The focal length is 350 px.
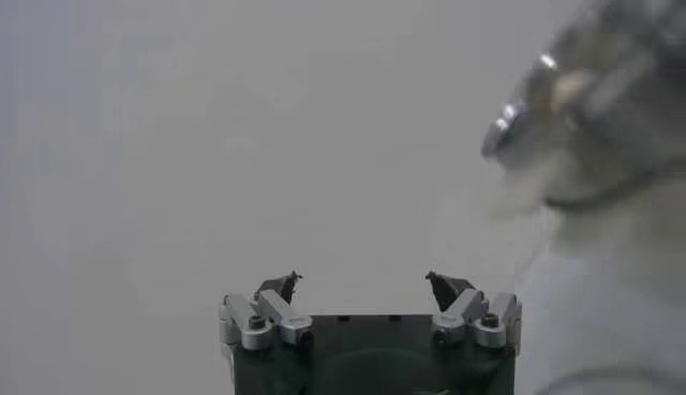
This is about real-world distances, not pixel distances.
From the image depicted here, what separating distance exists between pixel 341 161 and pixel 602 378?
460mm

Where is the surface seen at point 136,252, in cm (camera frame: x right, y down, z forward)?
(-39.3, 10.1, 66.1)

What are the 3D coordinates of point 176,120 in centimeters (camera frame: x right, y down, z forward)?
(-31.1, -14.4, 64.9)

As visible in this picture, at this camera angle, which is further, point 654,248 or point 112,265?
point 112,265

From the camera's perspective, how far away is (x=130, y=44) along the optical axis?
25.36 inches

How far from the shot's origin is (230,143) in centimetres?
64.5

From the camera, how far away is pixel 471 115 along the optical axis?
2.008 feet

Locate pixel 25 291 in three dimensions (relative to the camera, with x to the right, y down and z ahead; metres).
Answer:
(-0.609, 0.176, 0.666)

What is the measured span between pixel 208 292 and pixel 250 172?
238 millimetres

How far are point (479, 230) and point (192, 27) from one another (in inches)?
25.02

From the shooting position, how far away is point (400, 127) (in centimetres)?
62.5

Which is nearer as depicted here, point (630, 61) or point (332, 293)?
point (630, 61)

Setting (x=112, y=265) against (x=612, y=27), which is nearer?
(x=612, y=27)

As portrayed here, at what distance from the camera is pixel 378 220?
63.4cm

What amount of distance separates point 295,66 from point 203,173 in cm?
25.8

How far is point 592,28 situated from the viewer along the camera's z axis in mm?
376

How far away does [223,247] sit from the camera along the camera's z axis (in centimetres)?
65.3

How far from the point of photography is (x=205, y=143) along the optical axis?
64.8 cm

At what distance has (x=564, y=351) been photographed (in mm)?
408

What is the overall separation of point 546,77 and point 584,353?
308mm

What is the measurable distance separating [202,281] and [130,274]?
140 mm
